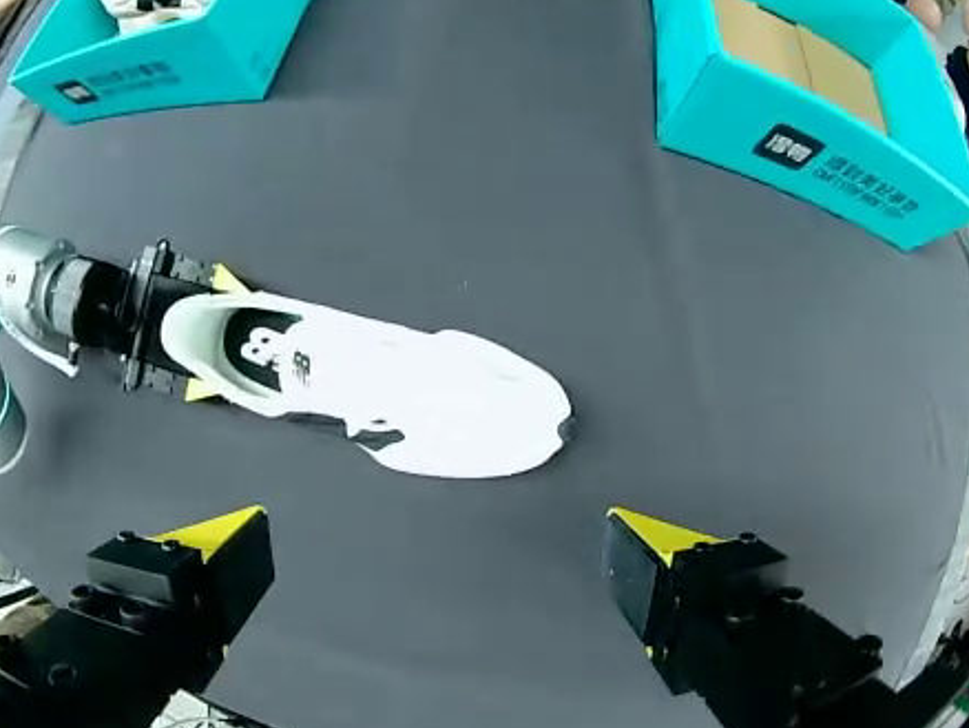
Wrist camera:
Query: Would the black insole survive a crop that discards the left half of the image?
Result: no
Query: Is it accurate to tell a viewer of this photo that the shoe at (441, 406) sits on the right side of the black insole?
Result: yes
